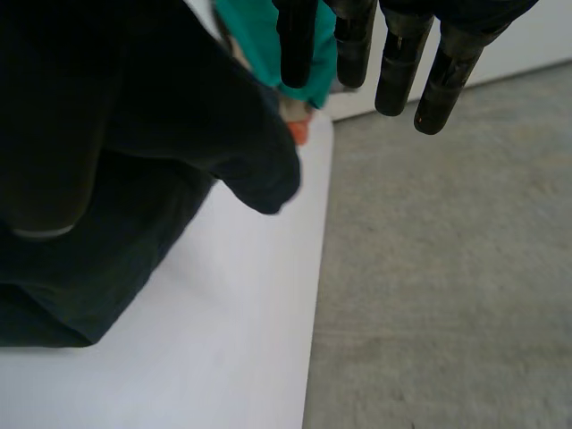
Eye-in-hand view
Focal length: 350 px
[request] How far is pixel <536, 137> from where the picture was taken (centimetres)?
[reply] 67.3cm
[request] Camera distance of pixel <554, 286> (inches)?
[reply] 20.3in
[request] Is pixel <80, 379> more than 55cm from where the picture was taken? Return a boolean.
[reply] false
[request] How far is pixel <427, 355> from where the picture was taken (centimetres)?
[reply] 53.9cm
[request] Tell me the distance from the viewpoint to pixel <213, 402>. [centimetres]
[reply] 36.9cm
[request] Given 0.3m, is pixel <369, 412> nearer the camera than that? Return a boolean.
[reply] false
